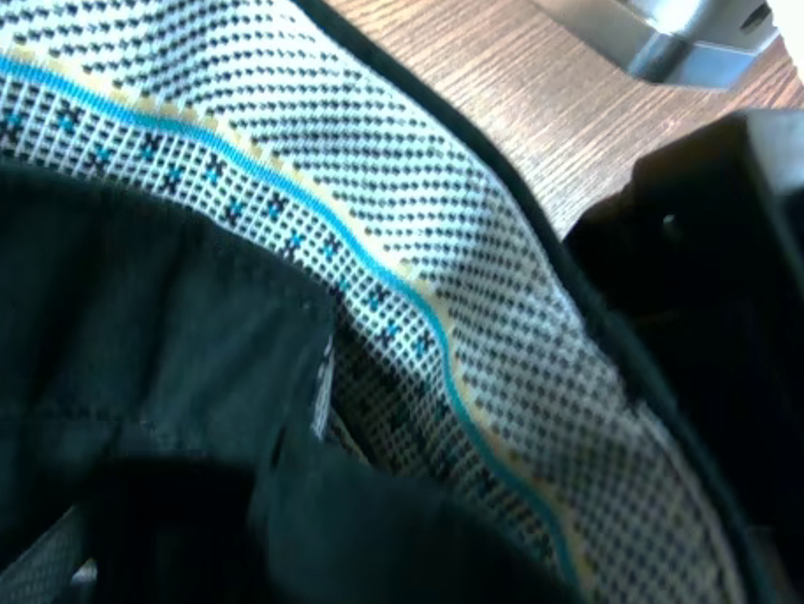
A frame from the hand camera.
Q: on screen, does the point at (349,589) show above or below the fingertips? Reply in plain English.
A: The point at (349,589) appears below the fingertips in the image.
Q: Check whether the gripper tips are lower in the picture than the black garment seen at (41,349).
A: Yes.
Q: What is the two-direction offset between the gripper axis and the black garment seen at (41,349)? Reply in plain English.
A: 0.064 m left and 0.003 m up in the gripper's frame.
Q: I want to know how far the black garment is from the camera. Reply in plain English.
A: Somewhere near 0.130 m.
